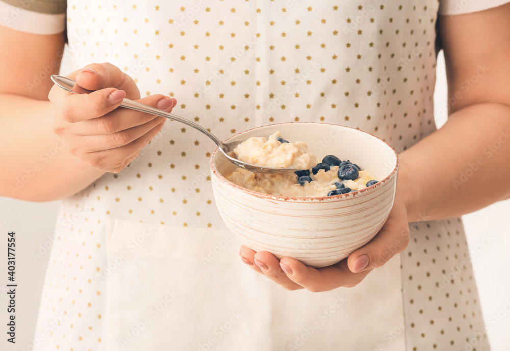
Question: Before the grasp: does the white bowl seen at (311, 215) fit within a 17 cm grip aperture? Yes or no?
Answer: Yes.

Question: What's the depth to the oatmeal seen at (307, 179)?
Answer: About 43.5 cm.

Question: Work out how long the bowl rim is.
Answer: About 13.1 cm.

